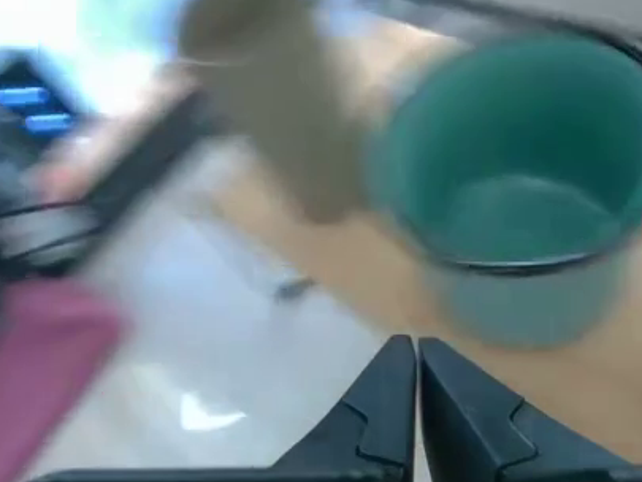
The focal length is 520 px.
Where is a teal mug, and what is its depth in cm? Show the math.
Position in the image: (530, 153)
Edges: (443, 301), (609, 35)
Span in the image = √((609 − 443)² + (301 − 35)²) = 314 px
Actual span ≈ 13.3 cm
Depth = focal length × actual span / span in the image = 520 × 13.3 / 314 = 22.0 cm
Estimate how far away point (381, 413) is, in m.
0.070
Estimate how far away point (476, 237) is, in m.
0.251
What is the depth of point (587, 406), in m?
0.216
